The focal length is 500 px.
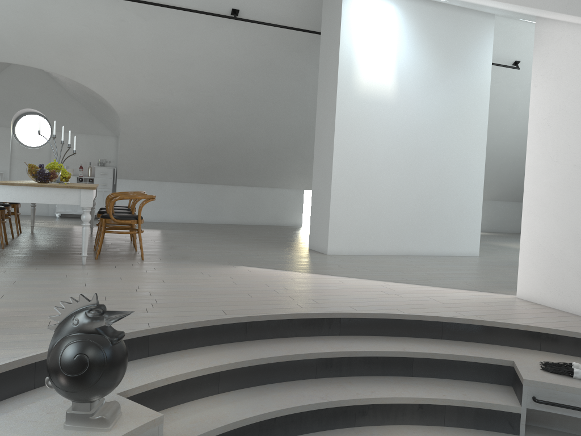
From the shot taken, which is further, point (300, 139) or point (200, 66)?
point (300, 139)

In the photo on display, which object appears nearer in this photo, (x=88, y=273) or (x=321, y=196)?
(x=88, y=273)

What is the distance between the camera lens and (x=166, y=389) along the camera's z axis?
2.73 metres

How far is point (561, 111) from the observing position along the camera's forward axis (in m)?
4.33

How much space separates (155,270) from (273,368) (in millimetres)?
2274

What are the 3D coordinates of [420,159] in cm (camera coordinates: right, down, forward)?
(196, -66, 757)

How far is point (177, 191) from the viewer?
37.3 feet

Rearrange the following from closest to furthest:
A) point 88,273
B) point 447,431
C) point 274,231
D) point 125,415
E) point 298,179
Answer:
point 125,415 → point 447,431 → point 88,273 → point 274,231 → point 298,179

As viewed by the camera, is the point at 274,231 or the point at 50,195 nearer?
the point at 50,195

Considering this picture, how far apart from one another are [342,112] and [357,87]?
436 mm

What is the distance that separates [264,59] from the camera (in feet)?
28.9

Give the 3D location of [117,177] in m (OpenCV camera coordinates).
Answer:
(-3.74, -0.54, 10.88)

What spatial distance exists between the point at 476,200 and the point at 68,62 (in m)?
6.96

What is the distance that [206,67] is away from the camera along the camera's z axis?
28.7 ft

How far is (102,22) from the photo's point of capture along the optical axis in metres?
7.71

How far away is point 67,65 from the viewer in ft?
27.1

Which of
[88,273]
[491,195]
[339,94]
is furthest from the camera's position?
[491,195]

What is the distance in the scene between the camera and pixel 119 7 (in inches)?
296

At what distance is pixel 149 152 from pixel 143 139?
418 mm

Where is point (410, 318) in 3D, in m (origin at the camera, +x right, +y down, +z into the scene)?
(0.90, 0.87, 3.78)

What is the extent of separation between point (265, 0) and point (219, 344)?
6.07 metres

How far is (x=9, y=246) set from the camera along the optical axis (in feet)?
20.1

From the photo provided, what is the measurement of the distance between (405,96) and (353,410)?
541cm
